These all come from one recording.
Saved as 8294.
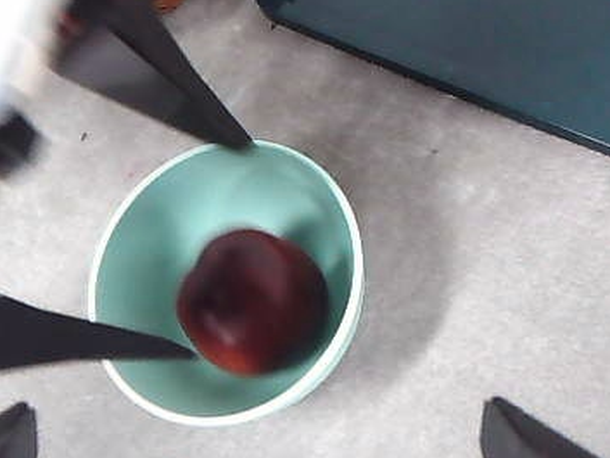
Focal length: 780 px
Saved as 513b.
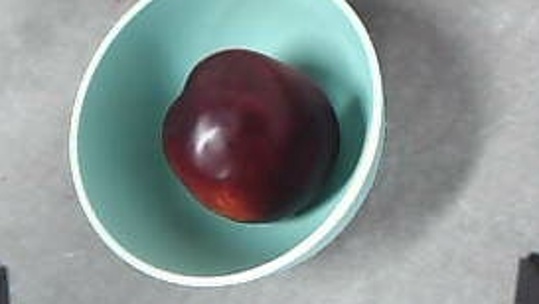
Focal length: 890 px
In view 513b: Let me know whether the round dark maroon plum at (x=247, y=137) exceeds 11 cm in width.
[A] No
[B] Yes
[A]
